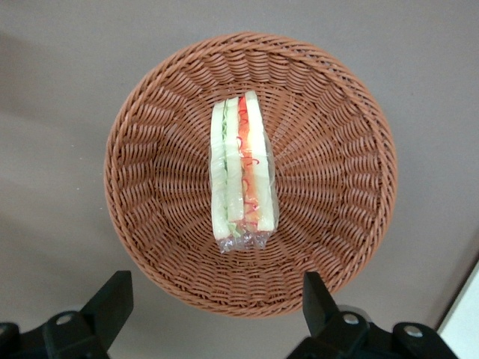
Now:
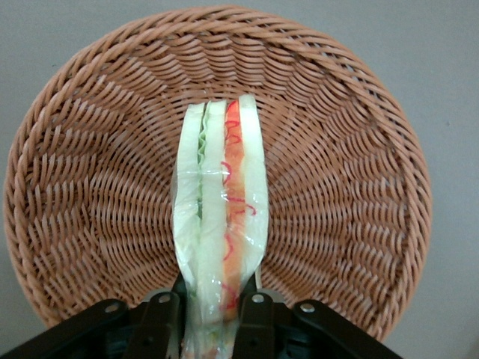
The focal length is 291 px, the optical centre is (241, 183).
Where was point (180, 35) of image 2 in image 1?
[211, 55]
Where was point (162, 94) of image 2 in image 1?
[199, 95]
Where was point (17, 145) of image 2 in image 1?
[112, 138]
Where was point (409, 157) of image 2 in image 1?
[375, 120]
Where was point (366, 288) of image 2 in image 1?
[358, 220]
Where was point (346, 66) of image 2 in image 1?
[324, 62]
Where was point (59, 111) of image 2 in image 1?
[136, 114]
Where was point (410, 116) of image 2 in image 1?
[382, 91]
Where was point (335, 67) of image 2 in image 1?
[316, 64]
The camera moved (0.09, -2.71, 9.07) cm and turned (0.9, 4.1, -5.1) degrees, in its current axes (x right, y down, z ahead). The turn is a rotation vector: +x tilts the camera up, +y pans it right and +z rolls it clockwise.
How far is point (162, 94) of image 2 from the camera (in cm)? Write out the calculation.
In image 1: (199, 95)
Lens distortion: small
Without the rotation = (199, 95) rotated by (-0.9, -4.1, 5.1) degrees = (186, 95)
Parallax in x = 186 - 162 = 24 px
Pixels from centre = 186 - 241 = -55 px
Depth = (focal length × move right - pixels from centre × move ahead) / parallax = (291 × 0.09 - (-55) × 9.07) / 24 = (26.19 - (-498.85)) / 24 = 525.04 / 24 = 21.9 cm
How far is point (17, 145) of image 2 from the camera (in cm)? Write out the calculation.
In image 1: (112, 138)
Lens distortion: small
Without the rotation = (112, 138) rotated by (-0.9, -4.1, 5.1) degrees = (91, 129)
Parallax in x = 91 - 17 = 74 px
Pixels from centre = 91 - 241 = -150 px
Depth = (focal length × move right - pixels from centre × move ahead) / parallax = (291 × 0.09 - (-150) × 9.07) / 74 = (26.19 - (-1360.5)) / 74 = 1386.69 / 74 = 18.7 cm
